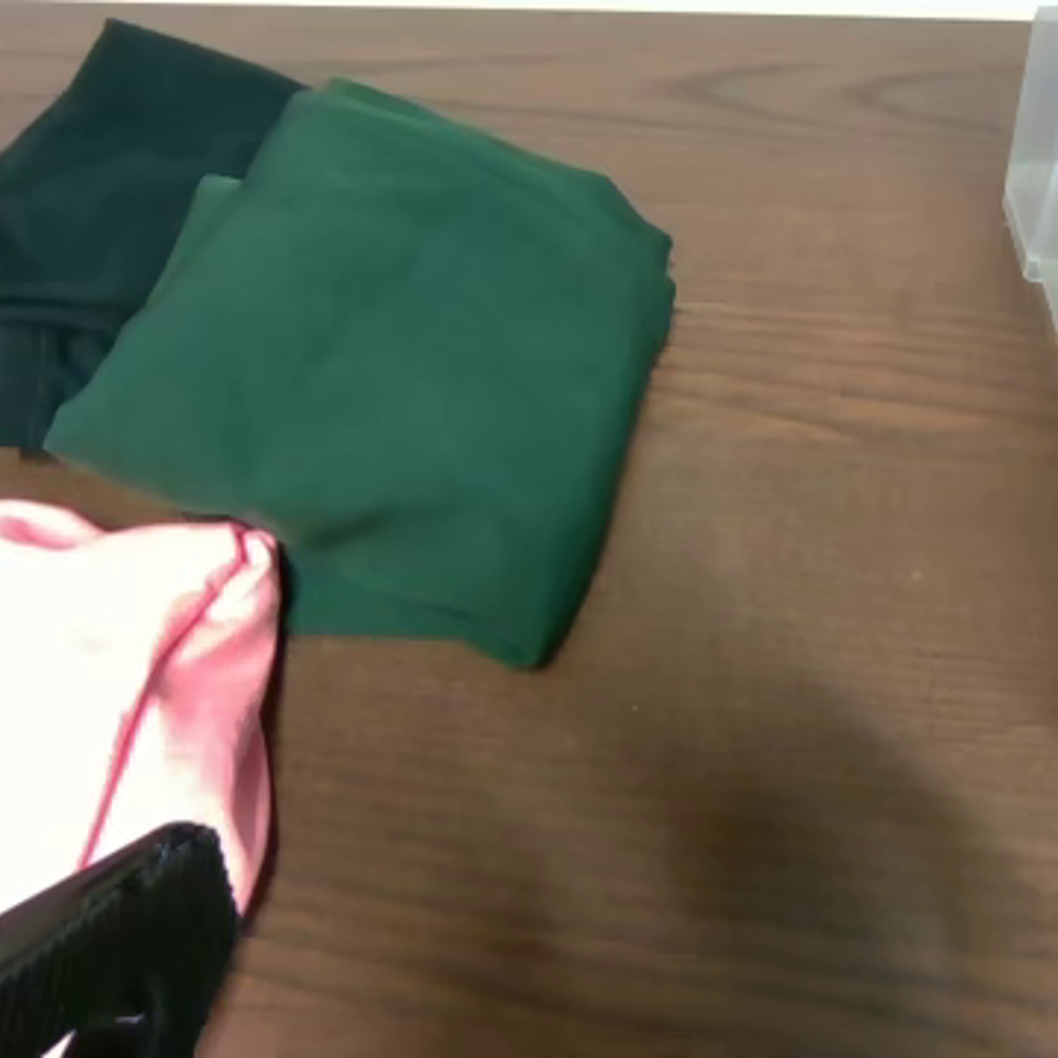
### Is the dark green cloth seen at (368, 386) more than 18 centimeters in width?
No.

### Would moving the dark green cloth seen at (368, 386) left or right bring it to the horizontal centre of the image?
Right.

